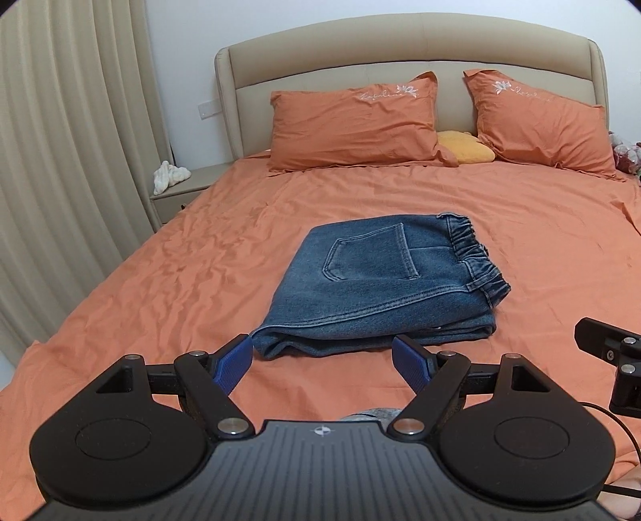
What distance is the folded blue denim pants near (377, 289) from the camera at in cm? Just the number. 37.0
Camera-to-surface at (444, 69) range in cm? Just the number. 95.3
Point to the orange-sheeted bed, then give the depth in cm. (541, 257), 44.7 cm
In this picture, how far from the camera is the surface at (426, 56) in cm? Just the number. 96.2
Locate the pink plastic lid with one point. No pink plastic lid in this image
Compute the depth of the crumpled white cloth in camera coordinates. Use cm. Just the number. 140.2
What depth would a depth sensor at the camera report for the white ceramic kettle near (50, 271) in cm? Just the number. No white ceramic kettle visible
